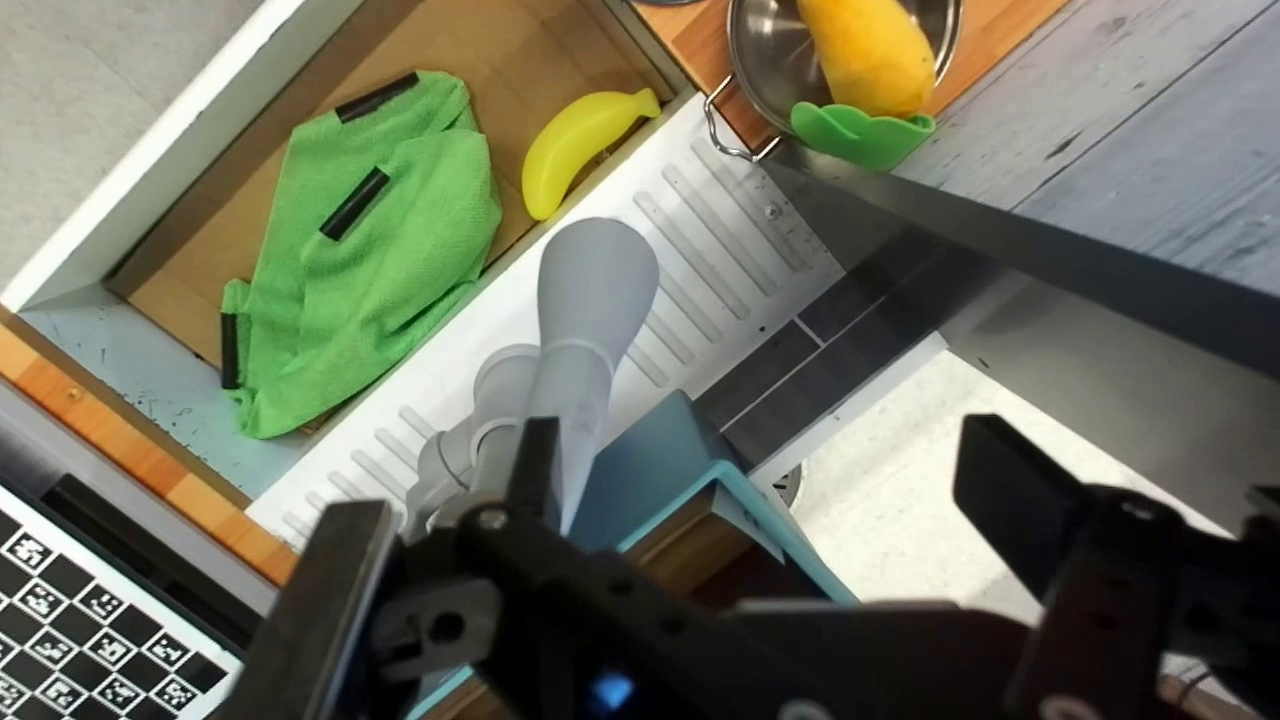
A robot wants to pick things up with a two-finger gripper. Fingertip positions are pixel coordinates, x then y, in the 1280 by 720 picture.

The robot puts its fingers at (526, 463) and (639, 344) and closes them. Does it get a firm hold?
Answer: Yes

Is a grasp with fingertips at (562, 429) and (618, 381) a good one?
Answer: Yes

